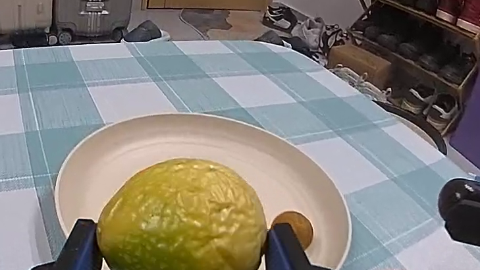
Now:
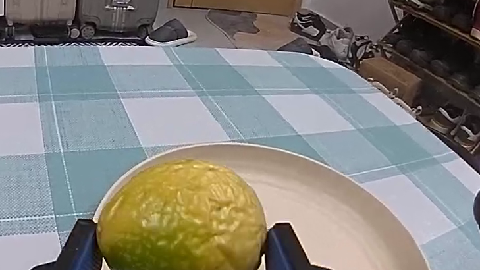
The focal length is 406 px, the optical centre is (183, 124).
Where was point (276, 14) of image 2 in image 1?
[248, 9]
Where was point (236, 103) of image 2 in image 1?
[188, 85]
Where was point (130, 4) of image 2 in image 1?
[103, 9]
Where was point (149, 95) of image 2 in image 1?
[112, 82]
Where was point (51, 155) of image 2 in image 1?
[30, 132]
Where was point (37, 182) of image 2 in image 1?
[19, 153]
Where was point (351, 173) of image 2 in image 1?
[289, 136]
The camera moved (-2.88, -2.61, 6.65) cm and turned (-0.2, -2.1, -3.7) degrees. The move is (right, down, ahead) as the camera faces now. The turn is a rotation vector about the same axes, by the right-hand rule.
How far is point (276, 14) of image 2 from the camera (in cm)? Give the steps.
In image 1: (248, 9)
Lens distortion: too large to triangulate
Estimated depth ≈ 260.7 cm
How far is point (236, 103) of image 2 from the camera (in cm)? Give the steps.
In image 1: (188, 85)
Lens distortion: small
Without the rotation = (188, 85) rotated by (0.2, 2.1, 3.7) degrees = (205, 84)
Parallax in x = 205 - 236 = -31 px
Pixels from centre = 205 - 183 = 22 px
Depth = (focal length · move right - pixels from centre · move ahead) / parallax = (406 · (-2.88) - 22 · 6.65) / (-31) = (-1169.28 - 146.3) / (-31) = -1315.58 / (-31) = 42.4 cm
